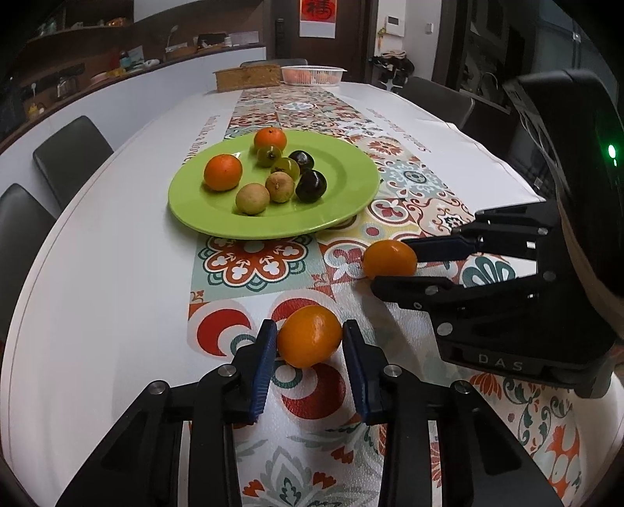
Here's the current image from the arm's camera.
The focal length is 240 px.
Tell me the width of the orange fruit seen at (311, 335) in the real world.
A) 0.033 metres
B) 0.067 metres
A) 0.033 metres
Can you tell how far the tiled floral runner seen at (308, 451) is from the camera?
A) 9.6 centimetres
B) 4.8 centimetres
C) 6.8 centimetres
A) 9.6 centimetres
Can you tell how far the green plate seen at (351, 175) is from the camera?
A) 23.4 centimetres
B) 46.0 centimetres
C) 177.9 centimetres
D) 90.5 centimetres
A) 23.4 centimetres
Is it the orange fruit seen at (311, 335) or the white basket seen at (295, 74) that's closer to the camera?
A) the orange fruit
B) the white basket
A) the orange fruit
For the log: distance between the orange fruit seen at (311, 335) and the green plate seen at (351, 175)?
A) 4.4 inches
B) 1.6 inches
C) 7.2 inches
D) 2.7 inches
C) 7.2 inches
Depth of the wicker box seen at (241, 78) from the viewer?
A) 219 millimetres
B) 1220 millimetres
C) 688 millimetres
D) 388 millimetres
C) 688 millimetres
